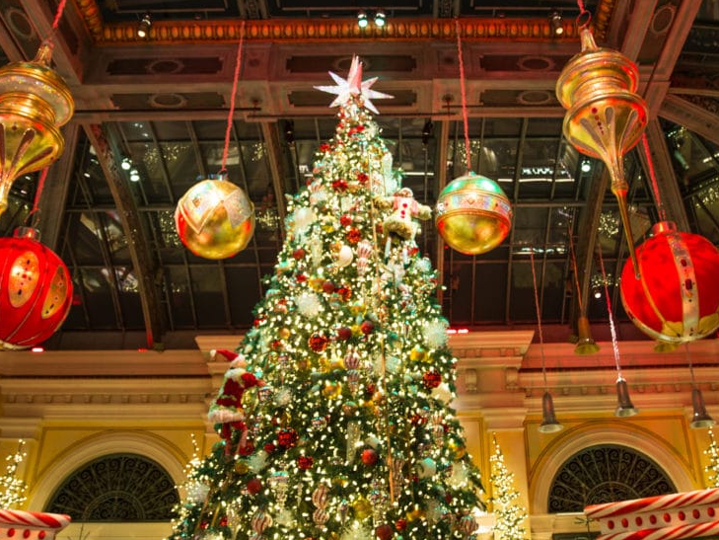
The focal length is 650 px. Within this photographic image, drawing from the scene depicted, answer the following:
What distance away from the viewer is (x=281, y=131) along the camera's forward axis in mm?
12077

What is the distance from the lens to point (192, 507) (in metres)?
5.92

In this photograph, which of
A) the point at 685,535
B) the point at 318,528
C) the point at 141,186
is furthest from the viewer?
the point at 141,186

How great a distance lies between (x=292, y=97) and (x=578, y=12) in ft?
14.7

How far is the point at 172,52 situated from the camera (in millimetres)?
9724

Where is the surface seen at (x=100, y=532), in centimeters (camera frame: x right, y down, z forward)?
(-496, 500, 1250)

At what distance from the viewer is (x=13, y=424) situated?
13.0 meters

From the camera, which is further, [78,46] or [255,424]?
[78,46]

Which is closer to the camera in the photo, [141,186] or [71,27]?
[71,27]

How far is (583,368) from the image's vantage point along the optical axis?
13534 mm

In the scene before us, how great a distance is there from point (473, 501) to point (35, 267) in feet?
13.5

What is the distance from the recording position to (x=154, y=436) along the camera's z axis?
13.3 m

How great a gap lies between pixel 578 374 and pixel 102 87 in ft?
34.0

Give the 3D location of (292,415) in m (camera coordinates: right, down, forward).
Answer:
(-0.59, 1.26, 5.71)

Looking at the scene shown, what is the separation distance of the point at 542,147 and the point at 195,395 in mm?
8612

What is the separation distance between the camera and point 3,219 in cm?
1331

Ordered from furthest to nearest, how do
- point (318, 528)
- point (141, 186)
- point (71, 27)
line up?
point (141, 186) → point (71, 27) → point (318, 528)

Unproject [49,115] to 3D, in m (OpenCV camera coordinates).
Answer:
(-2.12, -1.05, 4.37)

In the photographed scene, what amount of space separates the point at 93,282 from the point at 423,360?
1063 cm

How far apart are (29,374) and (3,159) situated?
10.7 metres

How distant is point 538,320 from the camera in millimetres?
14517

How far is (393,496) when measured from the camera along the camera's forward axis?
5199 mm
